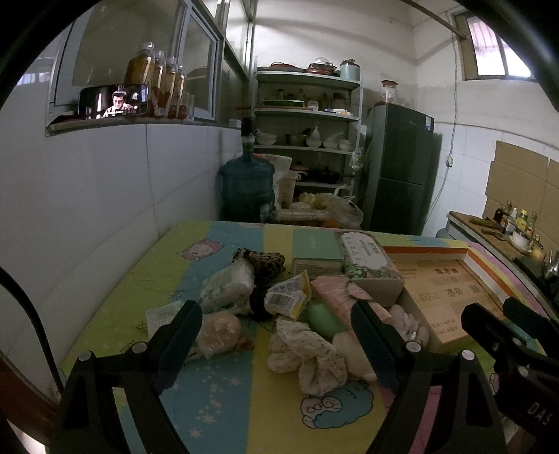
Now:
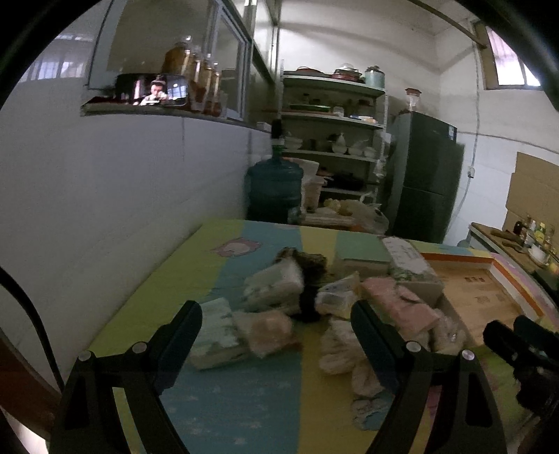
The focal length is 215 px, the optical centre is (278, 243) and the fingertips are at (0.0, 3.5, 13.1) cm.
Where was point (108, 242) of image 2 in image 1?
[81, 251]
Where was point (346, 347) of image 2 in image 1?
[289, 347]
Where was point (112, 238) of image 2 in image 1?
[84, 246]
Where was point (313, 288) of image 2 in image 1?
[264, 289]
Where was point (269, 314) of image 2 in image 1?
[220, 315]
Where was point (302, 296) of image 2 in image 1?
[251, 297]
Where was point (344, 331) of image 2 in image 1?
[286, 331]
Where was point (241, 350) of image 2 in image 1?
[194, 350]
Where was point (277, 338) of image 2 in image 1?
[222, 339]
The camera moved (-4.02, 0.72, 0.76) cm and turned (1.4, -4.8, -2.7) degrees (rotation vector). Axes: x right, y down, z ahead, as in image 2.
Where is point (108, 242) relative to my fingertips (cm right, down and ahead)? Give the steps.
Same point in image 1: (81, 251)
Lens distortion: too large to triangulate
Depth ≈ 22.3 cm
Right of the camera ≈ -23.0 cm
Down from the camera ≈ -0.1 cm
Offset = (right, down, depth) - fingertips = (-23.0, -0.1, 22.3) - (0.0, 3.5, 13.1) = (-23.0, -3.6, 9.2) cm
Between the fingers? no
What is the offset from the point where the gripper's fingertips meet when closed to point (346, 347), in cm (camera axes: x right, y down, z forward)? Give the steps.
Same point in image 1: (289, 347)
Lens distortion: too large to triangulate
Depth ≈ 16.7 cm
Right of the camera ≈ 6.1 cm
Down from the camera ≈ 9.2 cm
Offset = (right, down, depth) - fingertips = (6.1, 9.2, 16.7) - (0.0, 3.5, 13.1) = (6.1, 5.7, 3.6) cm
Between the fingers? no
